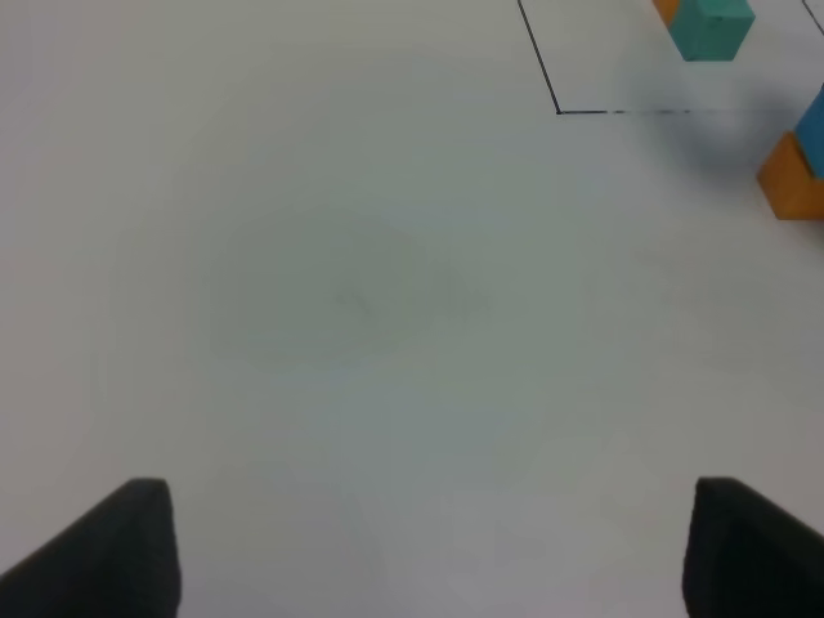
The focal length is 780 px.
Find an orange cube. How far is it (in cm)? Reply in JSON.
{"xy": [788, 180], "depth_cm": 48.3}
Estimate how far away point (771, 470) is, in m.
0.395
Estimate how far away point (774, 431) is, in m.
0.407
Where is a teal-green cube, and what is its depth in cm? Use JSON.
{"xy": [708, 28], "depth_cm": 55.1}
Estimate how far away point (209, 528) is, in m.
0.346
